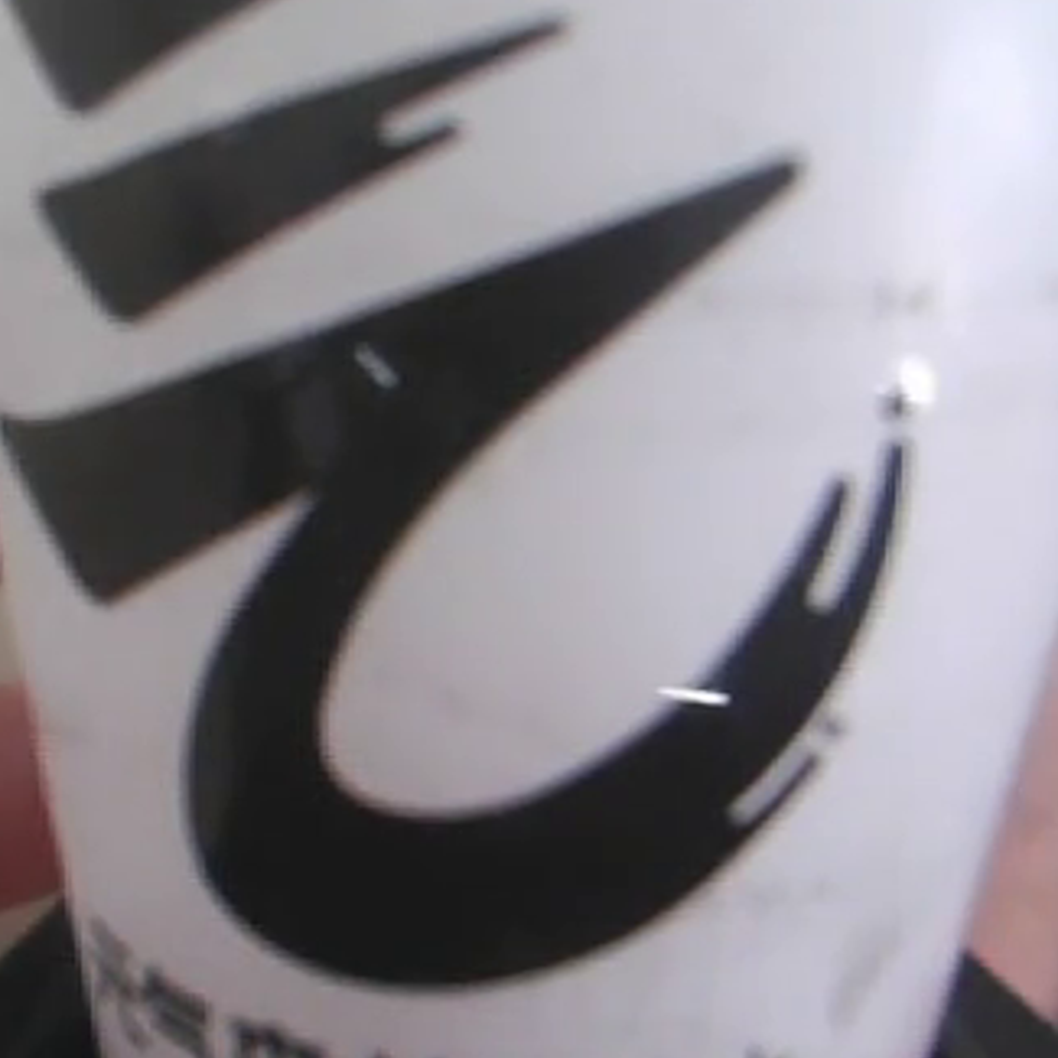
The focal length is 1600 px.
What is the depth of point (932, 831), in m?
0.071
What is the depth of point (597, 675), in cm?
6.2
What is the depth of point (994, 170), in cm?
5.9
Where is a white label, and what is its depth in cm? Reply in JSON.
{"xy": [532, 597], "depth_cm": 6.1}
